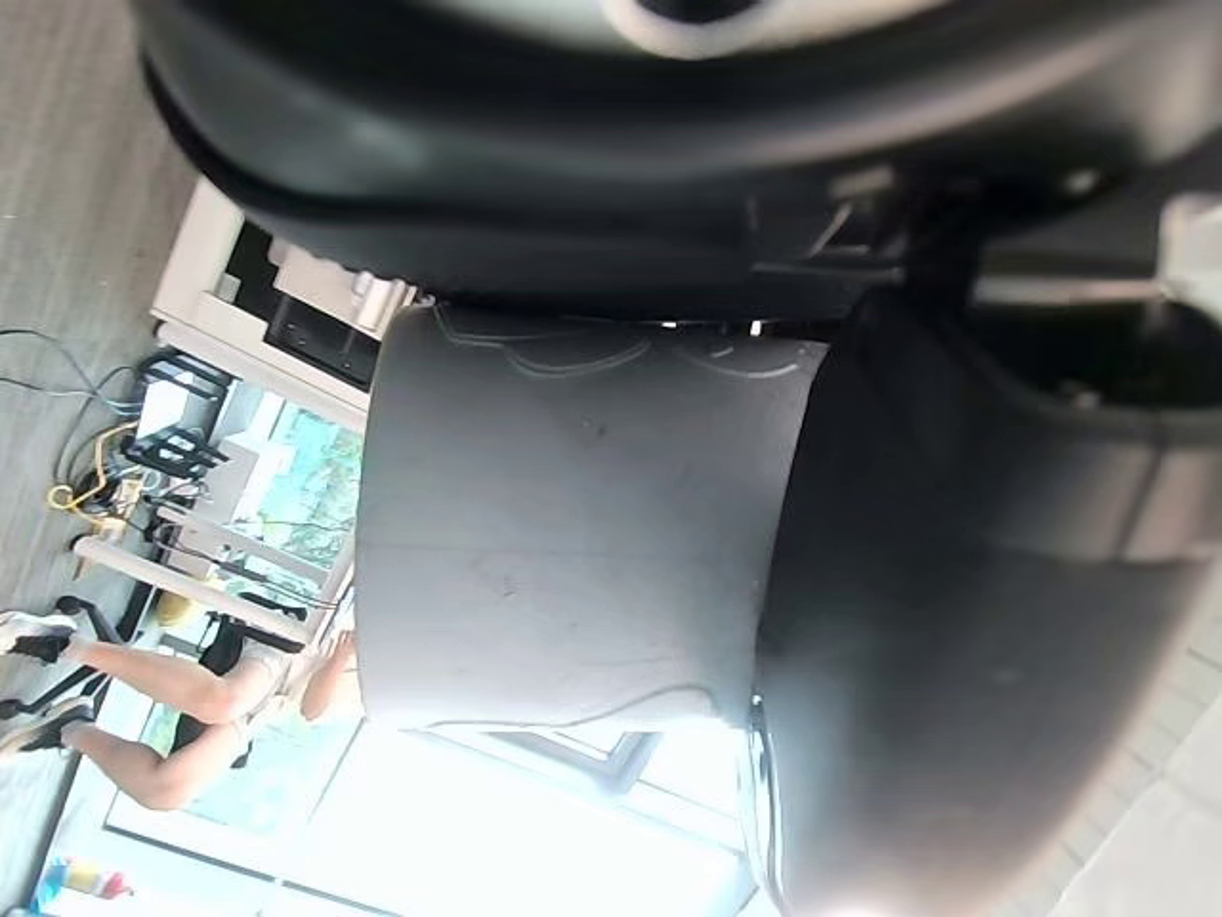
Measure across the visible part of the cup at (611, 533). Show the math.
True size ≈ 5.0 cm
Edge pixels: (360, 512), (769, 547)
Size in the image = √((769 - 360)² + (547 - 512)²) = 410 px
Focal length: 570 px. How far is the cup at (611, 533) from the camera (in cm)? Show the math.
Distance from the camera = focal length × true size / size in the image = 570 × 5.0 / 410 = 7.0 cm
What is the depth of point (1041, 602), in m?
0.046
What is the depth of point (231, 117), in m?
0.046
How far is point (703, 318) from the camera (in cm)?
8.4
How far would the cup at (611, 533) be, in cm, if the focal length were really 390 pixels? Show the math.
Distance from the camera = focal length × true size / size in the image = 390 × 5.0 / 410 = 4.8 cm
